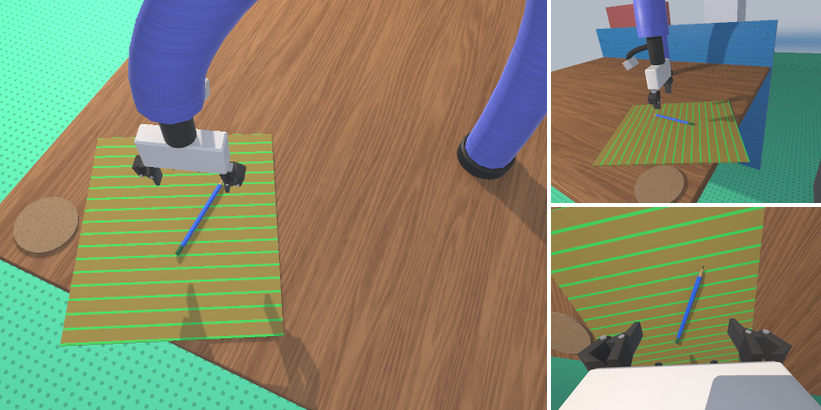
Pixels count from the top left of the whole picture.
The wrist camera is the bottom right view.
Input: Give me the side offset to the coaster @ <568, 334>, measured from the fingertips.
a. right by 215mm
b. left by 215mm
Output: b. left by 215mm
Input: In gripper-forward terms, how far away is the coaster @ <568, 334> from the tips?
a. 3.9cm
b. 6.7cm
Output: b. 6.7cm
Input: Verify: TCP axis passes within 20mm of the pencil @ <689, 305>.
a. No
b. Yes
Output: b. Yes
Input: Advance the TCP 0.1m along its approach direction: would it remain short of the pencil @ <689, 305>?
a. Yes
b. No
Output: b. No
